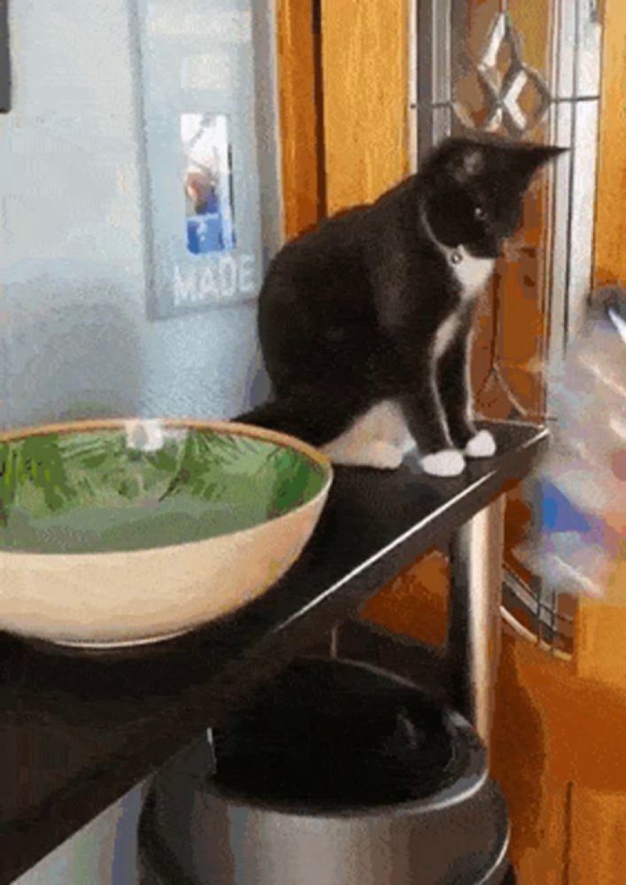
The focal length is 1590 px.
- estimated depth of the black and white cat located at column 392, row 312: 1.46 metres
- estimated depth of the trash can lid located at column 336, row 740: 1.49 metres
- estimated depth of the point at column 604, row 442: 1.69 metres
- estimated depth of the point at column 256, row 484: 1.33 metres
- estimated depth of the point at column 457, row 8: 1.68 metres
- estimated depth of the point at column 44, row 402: 1.49 metres
